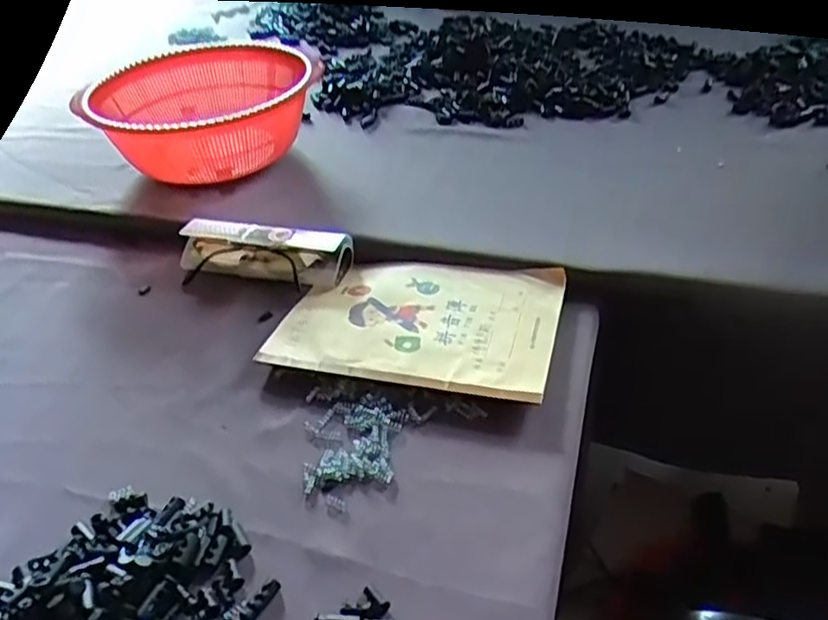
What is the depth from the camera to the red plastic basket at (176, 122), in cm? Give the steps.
Edges: (68, 106), (311, 82)
Physical size across the line of sight ≈ 26.7 cm
Size in the image = √((311 − 68)² + (106 − 82)²) = 244 px
Focal length ≈ 680 px
Depth = focal length × physical size / size in the image = 680 × 26.7 / 244 = 74.4 cm
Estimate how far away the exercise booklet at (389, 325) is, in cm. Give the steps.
Edges: (267, 338), (547, 378)
Physical size across the line of sight ≈ 21.5 cm
Size in the image = √((547 − 267)² + (378 − 338)²) = 283 px
Depth = focal length × physical size / size in the image = 680 × 21.5 / 283 = 51.7 cm
